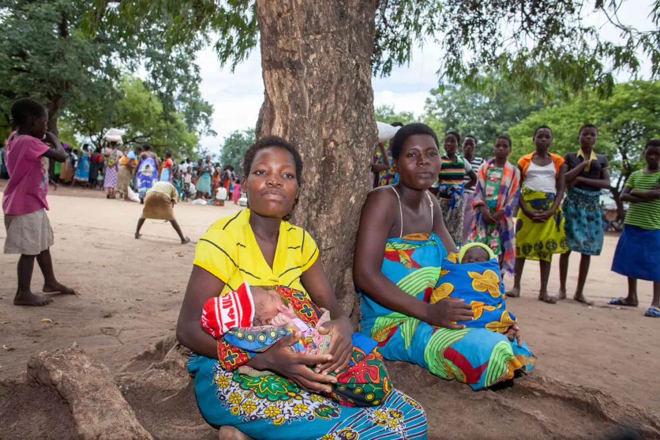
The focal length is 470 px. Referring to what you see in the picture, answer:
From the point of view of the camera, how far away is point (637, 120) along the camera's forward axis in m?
20.6

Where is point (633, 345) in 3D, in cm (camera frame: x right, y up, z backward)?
(256, -106, -392)

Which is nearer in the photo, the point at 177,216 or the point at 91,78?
the point at 177,216

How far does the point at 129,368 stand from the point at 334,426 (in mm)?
1441

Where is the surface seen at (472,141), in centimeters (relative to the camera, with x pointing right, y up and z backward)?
(224, 123, -729)

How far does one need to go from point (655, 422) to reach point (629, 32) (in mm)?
3942

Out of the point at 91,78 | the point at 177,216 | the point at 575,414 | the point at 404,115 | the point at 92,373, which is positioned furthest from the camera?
the point at 404,115

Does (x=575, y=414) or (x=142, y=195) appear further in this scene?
(x=142, y=195)

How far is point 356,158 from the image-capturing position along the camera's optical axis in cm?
271

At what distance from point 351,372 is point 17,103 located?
3750mm

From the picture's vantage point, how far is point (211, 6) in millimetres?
5332

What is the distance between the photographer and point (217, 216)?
14.8 meters

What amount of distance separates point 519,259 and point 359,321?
375 cm

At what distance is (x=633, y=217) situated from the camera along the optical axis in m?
5.48

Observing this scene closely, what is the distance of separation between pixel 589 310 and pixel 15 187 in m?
5.90

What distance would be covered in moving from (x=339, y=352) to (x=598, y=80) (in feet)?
17.0

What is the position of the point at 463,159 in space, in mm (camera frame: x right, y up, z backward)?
(1859, 842, -6469)

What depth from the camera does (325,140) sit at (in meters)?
2.64

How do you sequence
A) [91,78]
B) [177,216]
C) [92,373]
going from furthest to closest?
[91,78] > [177,216] > [92,373]

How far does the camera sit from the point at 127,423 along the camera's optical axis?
172cm

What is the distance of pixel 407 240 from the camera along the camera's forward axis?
9.12 ft

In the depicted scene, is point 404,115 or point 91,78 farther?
point 404,115

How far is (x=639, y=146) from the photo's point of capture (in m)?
21.2
